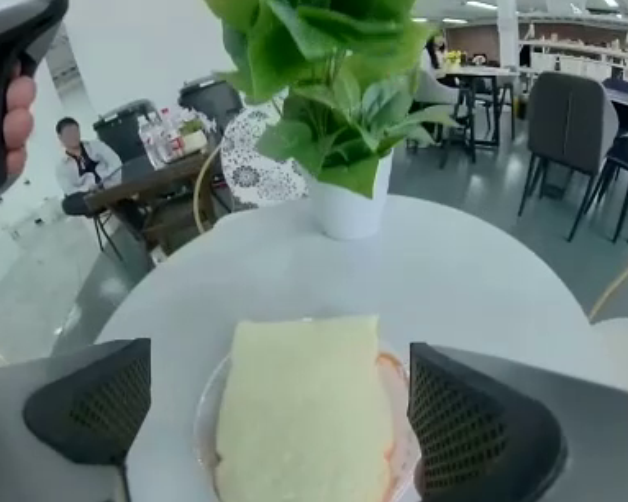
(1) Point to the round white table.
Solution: [455, 281]
